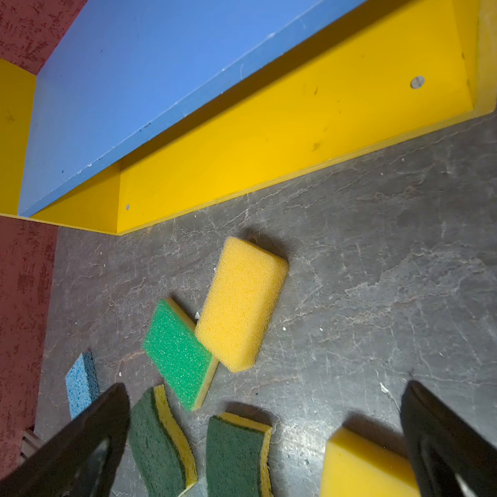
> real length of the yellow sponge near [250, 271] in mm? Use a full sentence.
The object referred to as the yellow sponge near [250, 271] is roughly 113 mm long.
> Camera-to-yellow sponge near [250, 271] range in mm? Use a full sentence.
Along the camera's viewing axis, the yellow sponge near [250, 271] is 273 mm out.
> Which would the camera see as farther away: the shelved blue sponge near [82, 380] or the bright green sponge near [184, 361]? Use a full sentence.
Of the shelved blue sponge near [82, 380] and the bright green sponge near [184, 361], the one with the larger depth is the shelved blue sponge.
